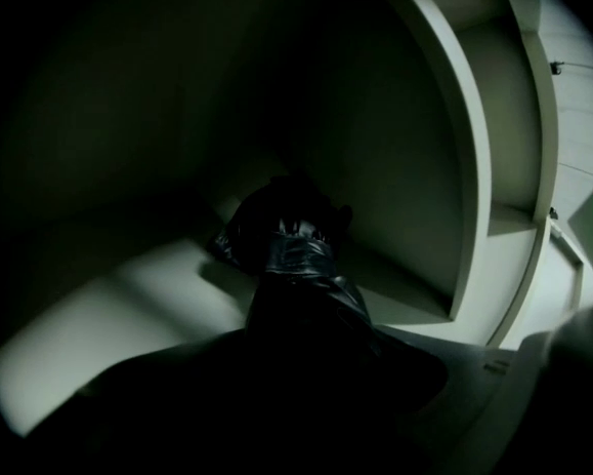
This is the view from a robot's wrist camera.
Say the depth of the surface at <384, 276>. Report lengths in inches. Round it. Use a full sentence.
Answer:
Along the camera's viewing axis, the surface at <384, 276> is 8 in out.
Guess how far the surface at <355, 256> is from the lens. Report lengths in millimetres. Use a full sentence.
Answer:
The camera is separated from the surface at <355, 256> by 275 mm.
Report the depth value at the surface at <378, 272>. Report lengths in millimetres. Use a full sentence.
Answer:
The z-distance from the camera to the surface at <378, 272> is 222 mm.
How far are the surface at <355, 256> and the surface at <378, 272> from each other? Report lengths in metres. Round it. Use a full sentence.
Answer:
The surface at <355, 256> and the surface at <378, 272> sit about 0.06 m from each other.
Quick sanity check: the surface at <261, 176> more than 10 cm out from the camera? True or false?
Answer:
True
